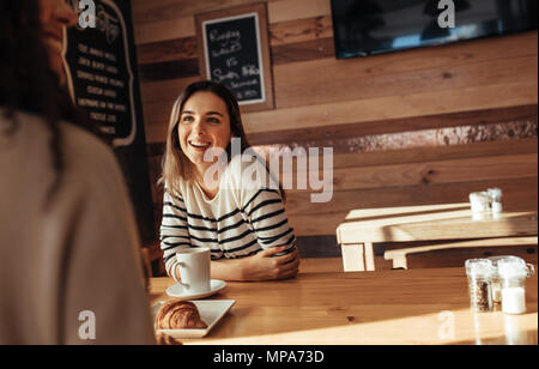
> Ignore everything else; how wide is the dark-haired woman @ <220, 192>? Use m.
Around 0.373 metres across.
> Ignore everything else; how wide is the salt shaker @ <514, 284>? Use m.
Around 0.045 metres across.
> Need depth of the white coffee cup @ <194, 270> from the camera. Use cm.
171.9 centimetres, roughly.
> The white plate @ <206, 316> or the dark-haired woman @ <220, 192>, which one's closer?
the white plate
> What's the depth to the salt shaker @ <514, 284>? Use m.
Estimated at 1.414 metres.
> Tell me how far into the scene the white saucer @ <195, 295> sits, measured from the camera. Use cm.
That's 169.8 centimetres.
